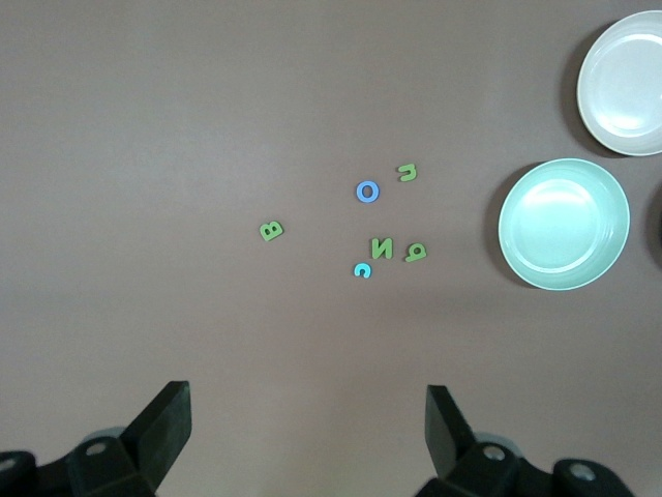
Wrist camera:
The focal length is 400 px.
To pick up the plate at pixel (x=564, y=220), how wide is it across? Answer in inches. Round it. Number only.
8
